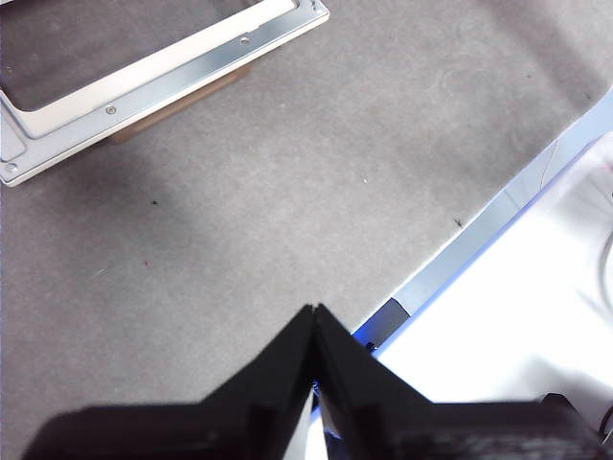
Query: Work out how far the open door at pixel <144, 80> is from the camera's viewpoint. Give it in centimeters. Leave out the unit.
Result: 32.8
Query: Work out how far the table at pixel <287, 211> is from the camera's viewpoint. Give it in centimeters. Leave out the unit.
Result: 37.8
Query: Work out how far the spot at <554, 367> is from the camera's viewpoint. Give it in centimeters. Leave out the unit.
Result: 40.9
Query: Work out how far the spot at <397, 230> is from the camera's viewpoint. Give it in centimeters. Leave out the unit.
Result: 39.9
